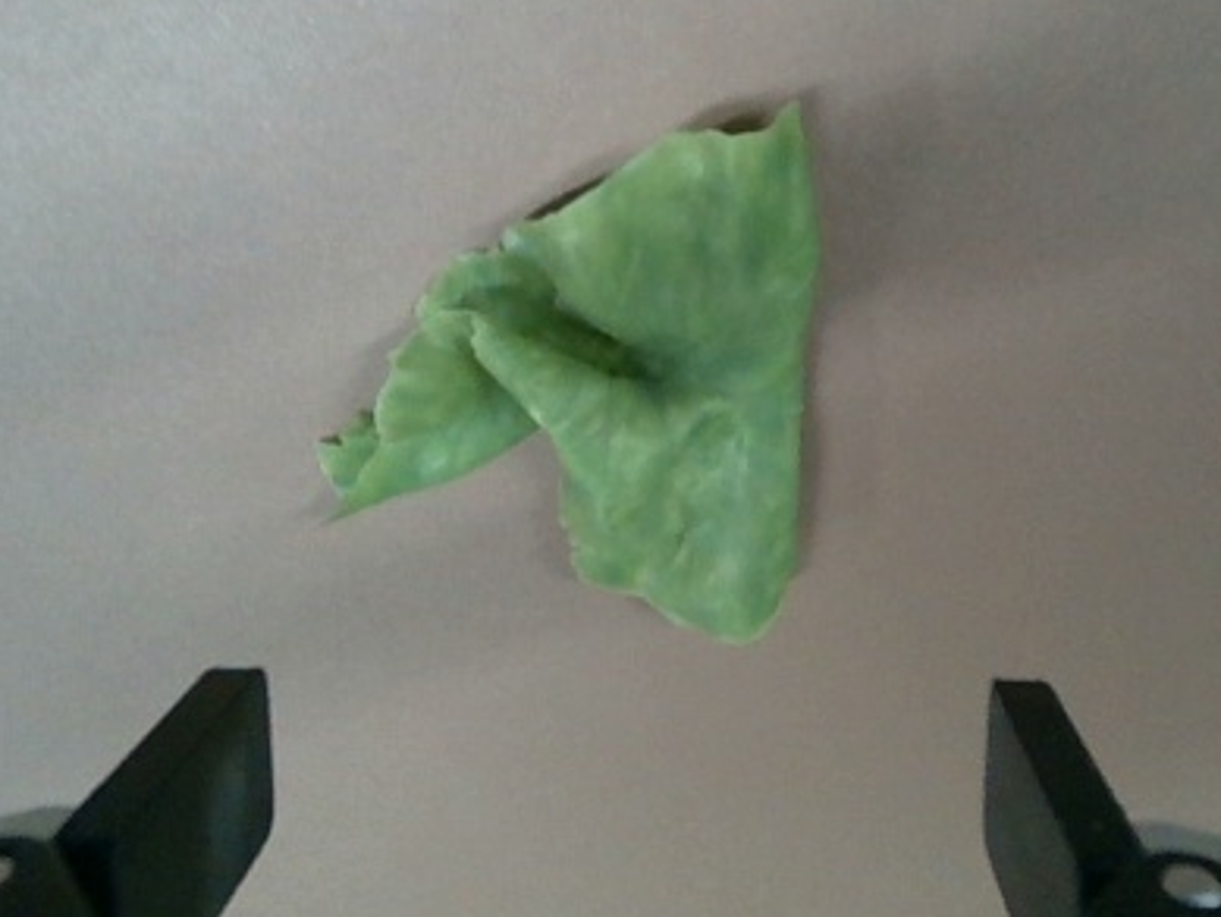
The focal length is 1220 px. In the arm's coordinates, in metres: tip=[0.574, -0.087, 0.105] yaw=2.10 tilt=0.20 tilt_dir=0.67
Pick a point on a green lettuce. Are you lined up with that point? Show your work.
Green lettuce: at (632, 321)
Going straight down, the gripper lands at: (646, 459)
Gap right in the image ≈ -0.001 m
Gap up in the image ≈ 0.030 m
Image right, in the arm's axes = (cos(yaw), sin(yaw)) = (cos(2.10), sin(2.10)) = (-0.505, 0.863)
Image up, in the arm's axes = (-sin(yaw), cos(yaw)) = (-0.863, -0.505)
Move = gap right × image right + gap up × image up = -0.001 × (-0.505, 0.863) + 0.030 × (-0.863, -0.505) = (-0.025, -0.016) m
Target = tip + move = (0.574, -0.087) + (-0.025, -0.016) = (0.549, -0.103) m
Length of the move = √((-0.025)² + (-0.016)²) = 0.030 m
Lined up (within 0.02 m)? 0.030 ≥ 0.02, so no
